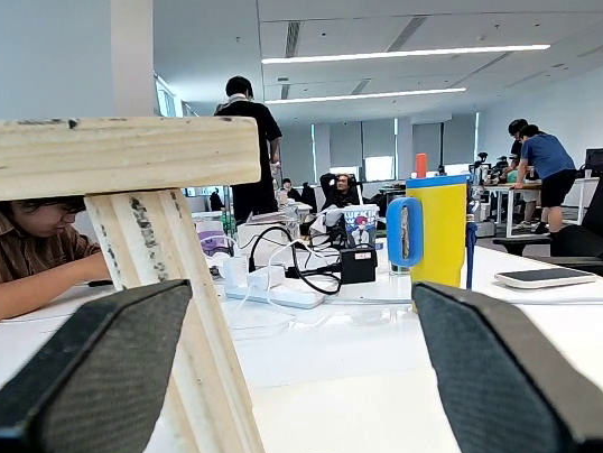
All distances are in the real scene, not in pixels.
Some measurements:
I want to know how far pixel (x=113, y=164) is from pixel (x=136, y=140). Roughly is fine. -> 12 millimetres
how much further is pixel (x=237, y=310) than pixel (x=216, y=174) from the cam
Roughly is fine. -> 472 millimetres
Is pixel (x=10, y=222) farther from the camera than pixel (x=113, y=164), or is it the other way around? -> Pixel (x=10, y=222)
i need the depth for pixel (x=243, y=427)
Roughly is fine. -> 142 millimetres
How far from the camera would you say pixel (x=136, y=140) is? Roughly is fine. -> 124 millimetres
Could you work out the distance between pixel (x=216, y=174) and pixel (x=10, y=222)? Roughly is fine. -> 934 millimetres
need distance pixel (x=207, y=156) to pixel (x=237, y=310)
Roughly is fine. -> 515 millimetres
